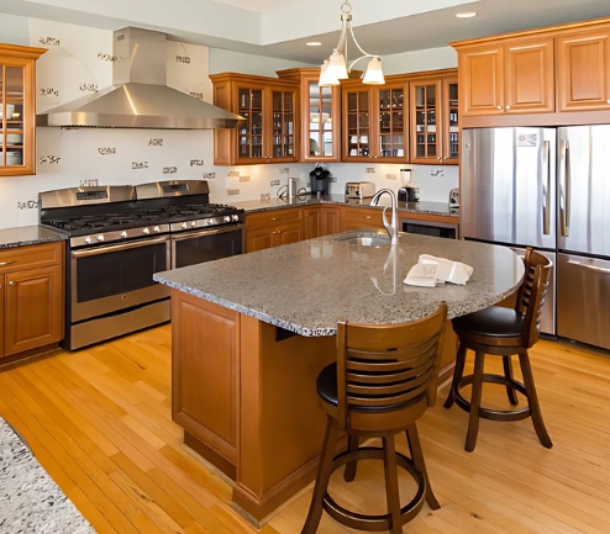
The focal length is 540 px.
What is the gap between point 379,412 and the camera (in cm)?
188

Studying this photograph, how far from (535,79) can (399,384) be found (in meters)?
3.16

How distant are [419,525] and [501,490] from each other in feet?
1.60

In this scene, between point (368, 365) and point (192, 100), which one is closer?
point (368, 365)

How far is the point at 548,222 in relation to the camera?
405 centimetres

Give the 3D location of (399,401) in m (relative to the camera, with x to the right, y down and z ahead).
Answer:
(0.33, 0.47, 1.88)

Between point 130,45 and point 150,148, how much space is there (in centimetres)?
97

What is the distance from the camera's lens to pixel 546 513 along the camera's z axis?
89.9 inches

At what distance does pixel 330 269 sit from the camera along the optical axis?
2.73 meters

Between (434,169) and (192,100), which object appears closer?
(192,100)

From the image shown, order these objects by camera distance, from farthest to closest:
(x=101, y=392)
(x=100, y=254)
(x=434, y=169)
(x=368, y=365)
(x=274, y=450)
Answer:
(x=434, y=169) > (x=100, y=254) > (x=101, y=392) > (x=274, y=450) > (x=368, y=365)

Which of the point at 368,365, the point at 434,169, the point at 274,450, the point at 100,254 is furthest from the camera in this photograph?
the point at 434,169

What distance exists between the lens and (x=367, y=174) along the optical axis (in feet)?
21.5

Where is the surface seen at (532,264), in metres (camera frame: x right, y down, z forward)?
(1.17, -0.01, 2.72)

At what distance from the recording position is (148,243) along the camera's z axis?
4482 millimetres

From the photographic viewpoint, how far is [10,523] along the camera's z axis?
86cm

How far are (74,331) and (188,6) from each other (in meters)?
2.92

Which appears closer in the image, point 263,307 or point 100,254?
point 263,307

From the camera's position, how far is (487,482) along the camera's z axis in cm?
250

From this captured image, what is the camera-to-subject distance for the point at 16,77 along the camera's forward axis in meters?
3.89

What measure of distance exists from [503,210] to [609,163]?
2.74ft

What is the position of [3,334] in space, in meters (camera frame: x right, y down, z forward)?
(-2.10, 0.47, 3.80)

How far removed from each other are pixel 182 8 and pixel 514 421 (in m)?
4.16
